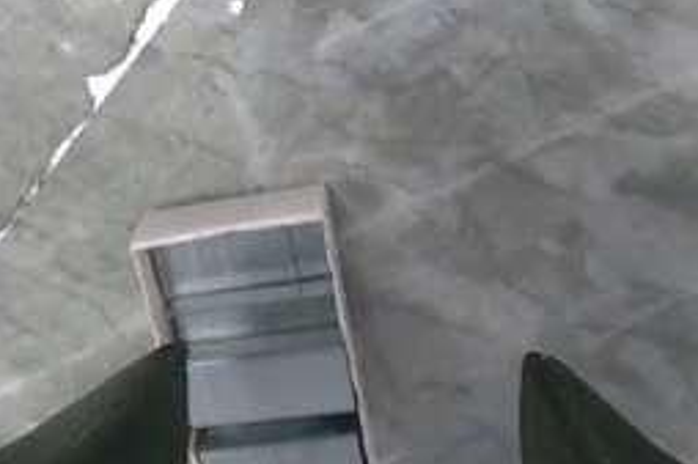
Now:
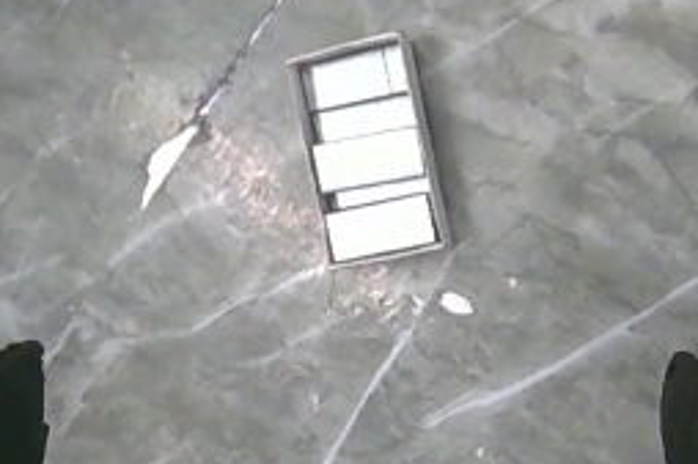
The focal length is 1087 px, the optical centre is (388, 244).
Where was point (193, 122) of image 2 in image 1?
out of view
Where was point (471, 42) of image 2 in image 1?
[420, 192]
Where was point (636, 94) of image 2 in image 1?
[659, 281]
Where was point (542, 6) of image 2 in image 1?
[535, 149]
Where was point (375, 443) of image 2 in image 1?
out of view
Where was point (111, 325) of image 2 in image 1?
out of view
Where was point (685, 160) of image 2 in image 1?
out of view
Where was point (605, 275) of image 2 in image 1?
out of view
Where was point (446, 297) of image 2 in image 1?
out of view
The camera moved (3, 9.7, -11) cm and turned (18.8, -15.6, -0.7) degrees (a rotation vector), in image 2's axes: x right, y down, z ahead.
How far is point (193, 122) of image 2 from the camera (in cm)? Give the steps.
In image 1: out of view, so can't triangulate
Estimated depth ≈ 29.0 cm
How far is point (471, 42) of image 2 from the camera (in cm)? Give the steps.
In image 1: (420, 192)
Lens distortion: small
With the camera's turn undone = (420, 192) rotated by (-18.8, 15.6, 0.7) degrees = (735, 568)
Shift in y = 568 - 42 = 526 px
Pixels from centre = 568 - 244 = 324 px
Depth = (focal length · move down - pixels from centre · move ahead) / shift = (1087 · 9.7 - 324 · (-11)) / 526 = (10543.9 - (-3564)) / 526 = 14107.9 / 526 = 26.8 cm
